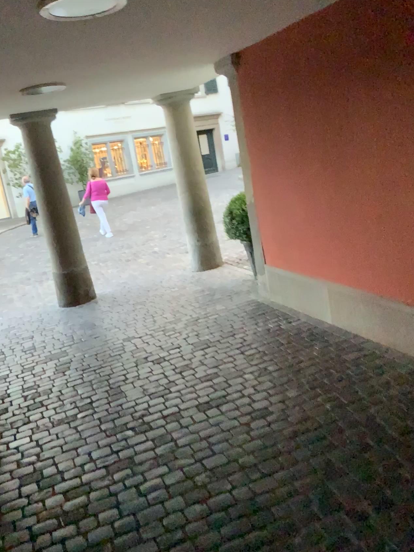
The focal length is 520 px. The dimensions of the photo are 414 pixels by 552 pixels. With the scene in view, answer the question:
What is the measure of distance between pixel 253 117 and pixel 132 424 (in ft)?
8.84

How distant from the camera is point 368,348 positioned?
3443mm

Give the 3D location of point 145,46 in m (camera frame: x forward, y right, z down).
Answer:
(3.20, -0.38, -1.41)

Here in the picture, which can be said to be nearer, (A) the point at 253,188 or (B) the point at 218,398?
(B) the point at 218,398

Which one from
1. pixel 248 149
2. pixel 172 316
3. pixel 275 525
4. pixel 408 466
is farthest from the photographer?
pixel 172 316

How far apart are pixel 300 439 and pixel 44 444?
4.62 feet

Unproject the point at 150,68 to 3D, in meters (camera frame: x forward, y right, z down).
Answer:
(4.02, -0.44, -1.60)

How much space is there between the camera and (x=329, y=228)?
3.73m

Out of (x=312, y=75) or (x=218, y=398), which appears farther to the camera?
(x=312, y=75)

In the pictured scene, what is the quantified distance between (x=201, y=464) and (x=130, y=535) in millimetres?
498

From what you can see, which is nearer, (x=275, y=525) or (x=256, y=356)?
(x=275, y=525)

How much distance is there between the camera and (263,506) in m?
2.09

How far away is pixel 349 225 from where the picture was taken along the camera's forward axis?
11.5 ft

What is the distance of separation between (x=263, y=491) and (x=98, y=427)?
1.17m

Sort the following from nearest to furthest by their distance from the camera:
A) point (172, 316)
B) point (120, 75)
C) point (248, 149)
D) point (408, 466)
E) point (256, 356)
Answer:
point (408, 466)
point (256, 356)
point (120, 75)
point (248, 149)
point (172, 316)

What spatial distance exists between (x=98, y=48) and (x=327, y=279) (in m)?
2.23

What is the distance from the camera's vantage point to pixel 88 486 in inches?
95.7

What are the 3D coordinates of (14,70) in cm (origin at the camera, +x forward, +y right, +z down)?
(333, -123, -132)

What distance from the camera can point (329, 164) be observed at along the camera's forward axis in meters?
3.52

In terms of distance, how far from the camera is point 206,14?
8.94 ft

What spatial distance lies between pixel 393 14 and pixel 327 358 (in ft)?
6.59

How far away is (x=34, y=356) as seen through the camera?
4431 mm

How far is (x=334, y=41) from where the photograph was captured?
3152 millimetres
